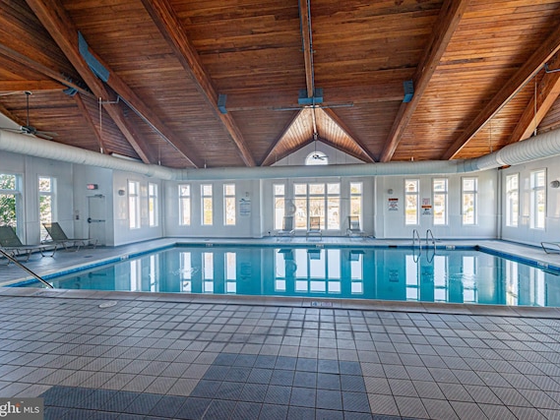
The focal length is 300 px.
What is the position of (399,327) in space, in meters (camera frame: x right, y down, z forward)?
(1.12, 1.10, 2.74)

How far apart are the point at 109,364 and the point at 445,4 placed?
584cm

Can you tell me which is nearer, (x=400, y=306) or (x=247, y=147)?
(x=400, y=306)

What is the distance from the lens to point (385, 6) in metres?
4.42

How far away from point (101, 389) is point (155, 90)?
6.06 m

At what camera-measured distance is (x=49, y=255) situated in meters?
7.44

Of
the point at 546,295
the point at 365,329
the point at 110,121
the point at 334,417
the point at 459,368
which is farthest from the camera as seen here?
the point at 110,121

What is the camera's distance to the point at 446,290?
4759mm

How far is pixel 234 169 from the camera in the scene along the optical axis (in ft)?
30.6

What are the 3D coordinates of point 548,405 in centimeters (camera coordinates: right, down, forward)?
(155, 113, 165)

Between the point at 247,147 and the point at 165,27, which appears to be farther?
the point at 247,147

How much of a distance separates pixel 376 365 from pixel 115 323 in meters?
2.48

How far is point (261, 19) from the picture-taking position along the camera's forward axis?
4709mm

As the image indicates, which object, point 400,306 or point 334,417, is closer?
point 334,417

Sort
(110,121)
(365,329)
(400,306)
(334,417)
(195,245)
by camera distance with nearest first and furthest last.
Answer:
(334,417)
(365,329)
(400,306)
(110,121)
(195,245)

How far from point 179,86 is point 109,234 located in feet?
17.0

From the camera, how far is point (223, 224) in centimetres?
1120

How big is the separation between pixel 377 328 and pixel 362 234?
8273 mm

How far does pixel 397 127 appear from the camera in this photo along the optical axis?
6957 millimetres

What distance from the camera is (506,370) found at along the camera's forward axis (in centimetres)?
199

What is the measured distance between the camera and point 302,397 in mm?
1782

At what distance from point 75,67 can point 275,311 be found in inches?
217

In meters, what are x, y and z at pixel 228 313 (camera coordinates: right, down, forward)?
(-0.54, 1.10, 3.18)
